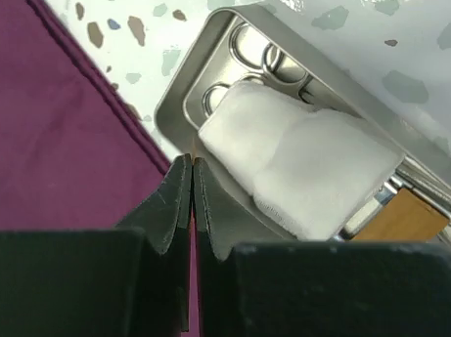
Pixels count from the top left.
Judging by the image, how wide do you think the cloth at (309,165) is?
8.6 centimeters
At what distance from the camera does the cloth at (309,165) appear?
19.0 centimeters
